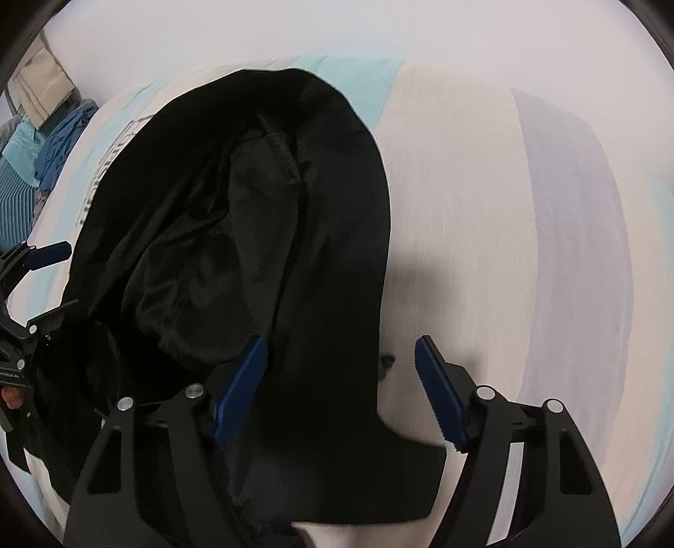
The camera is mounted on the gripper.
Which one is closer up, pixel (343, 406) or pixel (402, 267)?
It looks like pixel (343, 406) is nearer.

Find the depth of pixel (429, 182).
The camera is 18.3 centimeters from pixel (429, 182).

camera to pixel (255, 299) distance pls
About 14.4 centimeters.

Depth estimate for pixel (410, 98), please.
It's about 22.1 centimeters away.

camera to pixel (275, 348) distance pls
Pixel (275, 348) sits about 13.9 centimeters away.

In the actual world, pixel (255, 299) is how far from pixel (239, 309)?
It comes to 1.6 centimeters.

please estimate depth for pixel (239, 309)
Close to 15.0 centimeters.

